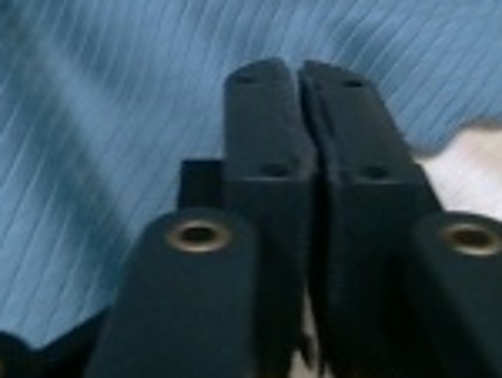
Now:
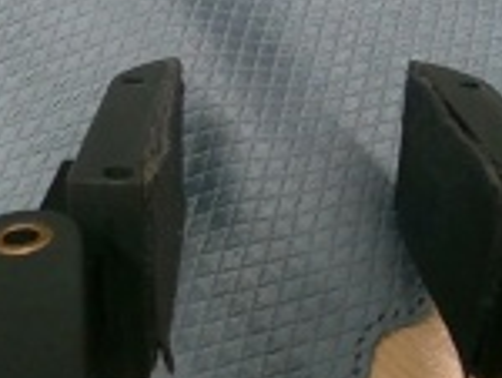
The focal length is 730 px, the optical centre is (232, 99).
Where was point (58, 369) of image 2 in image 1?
on the gripper
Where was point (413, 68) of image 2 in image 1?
on the gripper
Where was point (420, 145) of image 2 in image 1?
on the gripper
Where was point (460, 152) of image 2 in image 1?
on the gripper
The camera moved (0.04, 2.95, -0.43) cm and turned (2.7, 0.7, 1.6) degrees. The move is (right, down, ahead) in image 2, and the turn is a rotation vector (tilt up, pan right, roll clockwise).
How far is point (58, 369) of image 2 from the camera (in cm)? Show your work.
In image 1: it moves with the camera, so can't triangulate
Depth ~ 5.2 cm
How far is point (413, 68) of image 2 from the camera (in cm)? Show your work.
In image 1: it moves with the camera, so can't triangulate
Depth ~ 9.4 cm
